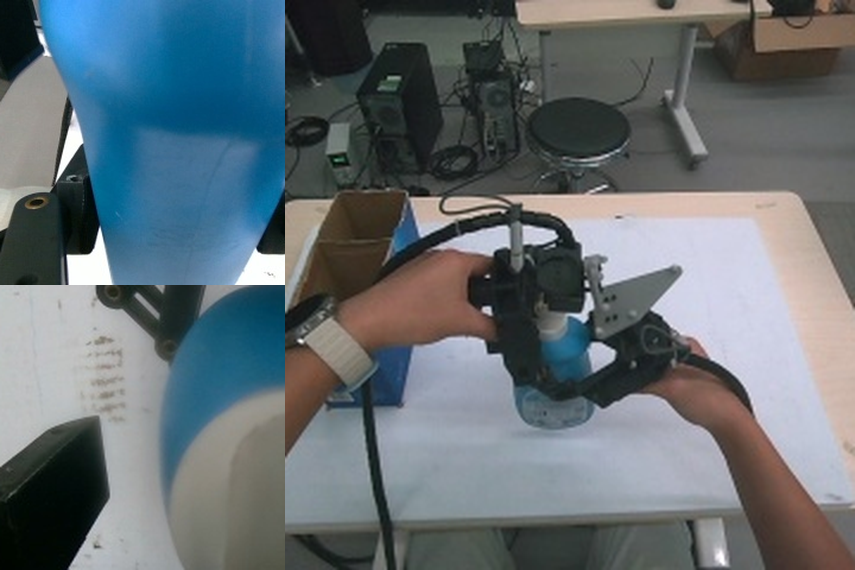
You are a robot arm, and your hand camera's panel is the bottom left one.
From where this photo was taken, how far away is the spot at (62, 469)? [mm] 102mm
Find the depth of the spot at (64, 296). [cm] 32.7cm
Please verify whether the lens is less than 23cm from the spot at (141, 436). No
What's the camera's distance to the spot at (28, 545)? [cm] 9.0cm
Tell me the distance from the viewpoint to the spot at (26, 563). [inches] 3.6in
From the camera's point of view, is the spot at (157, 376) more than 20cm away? Yes
